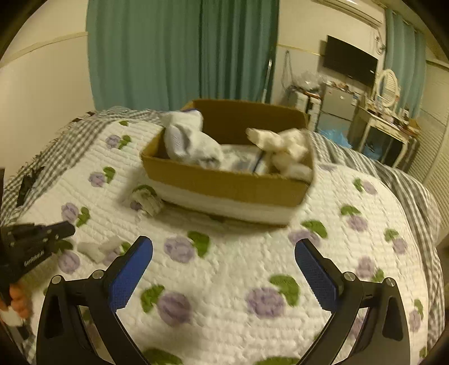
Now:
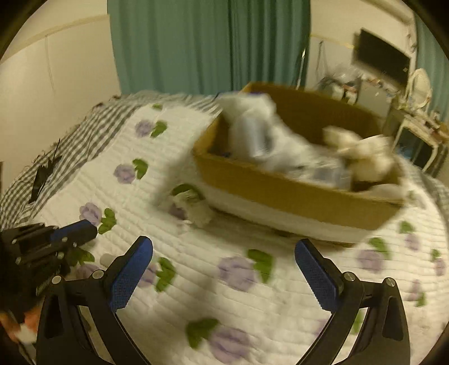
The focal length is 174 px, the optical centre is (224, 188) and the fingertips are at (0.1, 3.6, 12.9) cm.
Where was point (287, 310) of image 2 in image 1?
[221, 279]
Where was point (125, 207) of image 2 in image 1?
[97, 205]
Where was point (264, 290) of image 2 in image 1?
[200, 262]
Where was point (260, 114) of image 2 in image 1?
[186, 124]
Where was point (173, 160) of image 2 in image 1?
[135, 167]
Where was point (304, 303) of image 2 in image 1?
[237, 274]
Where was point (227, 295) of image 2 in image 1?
[171, 266]
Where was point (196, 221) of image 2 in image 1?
[149, 211]
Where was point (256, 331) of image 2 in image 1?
[194, 296]
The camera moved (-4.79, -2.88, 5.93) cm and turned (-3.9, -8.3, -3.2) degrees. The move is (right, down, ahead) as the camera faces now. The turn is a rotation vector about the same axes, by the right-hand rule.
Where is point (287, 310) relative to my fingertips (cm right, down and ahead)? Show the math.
Same point in image 1: (221, 279)
Lens distortion: too large to triangulate
Depth ≈ 13.8 cm
Right of the camera ≈ 6.6 cm
Down from the camera ≈ 12.7 cm
From the fingertips = (right, down, depth) - fingertips = (6.6, 12.7, 13.8) - (0.1, 3.6, 12.9) = (6.5, 9.1, 0.9) cm
If I closed now, would that point be between the fingertips? no
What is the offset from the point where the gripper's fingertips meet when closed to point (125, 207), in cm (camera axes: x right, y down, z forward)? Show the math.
Same point in image 1: (97, 205)
Lens distortion: large, but it has little effect on this depth
Corrected for the turn = (97, 205) rotated by (3.9, 8.3, 3.2) degrees = (132, 186)
Shift in y = 186 - 207 = -21 px
Pixels from centre = 186 - 188 = -2 px
Depth = (focal length · move down - pixels from centre · move ahead) / shift = (174 · (-2.88) - (-2) · 5.93) / (-21) = (-501.12 - (-11.86)) / (-21) = -489.26 / (-21) = 23.3 cm
Right of the camera ≈ -15.1 cm
Down from the camera ≈ 3.0 cm
From the fingertips = (right, down, depth) - fingertips = (-15.1, 3.0, 23.3) - (0.1, 3.6, 12.9) = (-15.2, -0.6, 10.4) cm
If I closed now, would that point be between the fingertips? no
